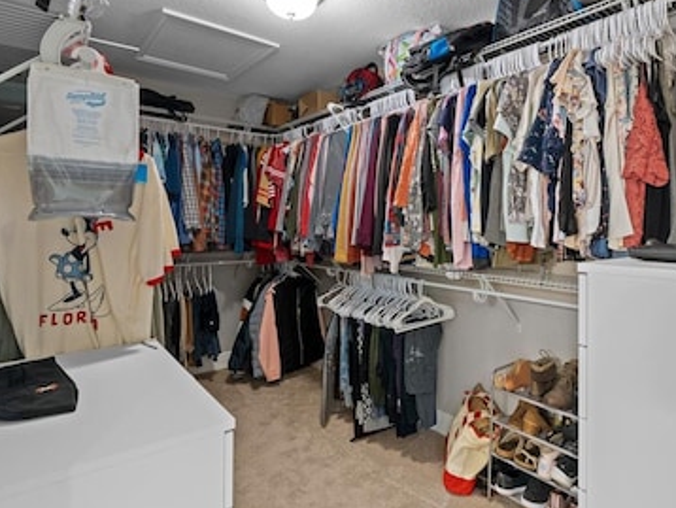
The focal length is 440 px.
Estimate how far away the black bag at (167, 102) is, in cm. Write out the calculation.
Opposite edges: (139, 97), (194, 112)
Actual size ~ 38.5 cm
Size in pixels = sqrt((194 - 139)**2 + (112 - 97)**2) = 57 px
Depth = focal length * actual size / size in pixels = 440 * 38.5 / 57 = 297.2 cm
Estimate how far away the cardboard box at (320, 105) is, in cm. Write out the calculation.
Opposite edges: (296, 107), (339, 97)
Actual size ~ 32.7 cm
Size in pixels = sqrt((339 - 296)**2 + (107 - 97)**2) = 44 px
Depth = focal length * actual size / size in pixels = 440 * 32.7 / 44 = 327.0 cm
